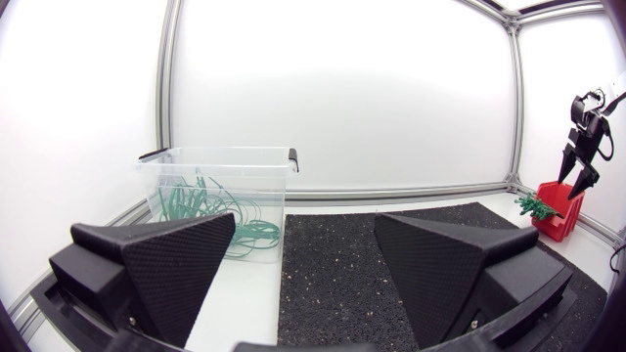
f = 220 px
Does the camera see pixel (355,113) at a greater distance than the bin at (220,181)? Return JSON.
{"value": true}

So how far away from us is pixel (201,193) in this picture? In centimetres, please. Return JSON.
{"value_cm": 31}

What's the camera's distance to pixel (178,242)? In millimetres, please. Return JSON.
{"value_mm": 64}

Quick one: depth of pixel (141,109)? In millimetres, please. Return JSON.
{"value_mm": 465}

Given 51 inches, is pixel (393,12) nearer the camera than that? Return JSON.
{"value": true}

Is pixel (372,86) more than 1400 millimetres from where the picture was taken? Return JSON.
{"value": false}

